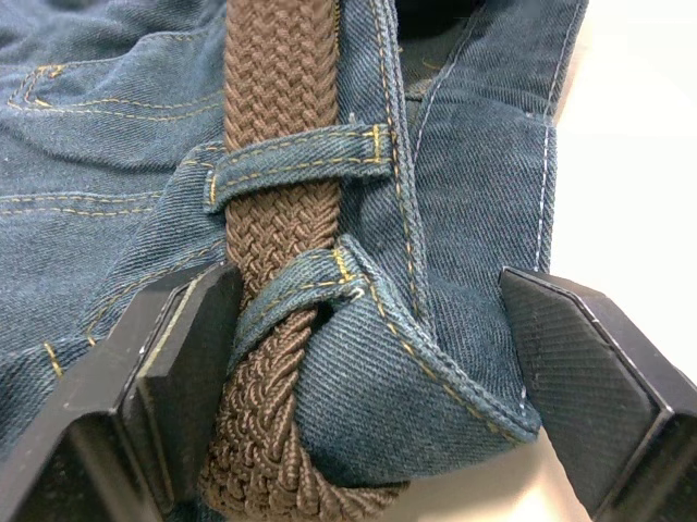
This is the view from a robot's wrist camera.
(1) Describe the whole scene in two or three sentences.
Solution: A blue denim garment with yellowish stitching lies on a pale surface, with a brown braided belt threaded through its loops. Two dark gripper fingers reach in from the lower left and right, on either side of the folded denim.
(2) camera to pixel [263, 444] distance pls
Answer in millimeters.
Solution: The depth is 84 mm.
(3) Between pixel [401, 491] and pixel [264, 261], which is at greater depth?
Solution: My answer is pixel [264, 261].
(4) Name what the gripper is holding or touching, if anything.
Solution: Blue denim clothing
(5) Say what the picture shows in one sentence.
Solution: The picture shows a close-up of a blue denim garment with a brown woven belt through its loops, between the dark fingers of a gripper.
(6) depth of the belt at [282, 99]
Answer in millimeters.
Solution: Depth: 109 mm.
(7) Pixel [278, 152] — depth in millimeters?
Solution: Close to 104 mm.
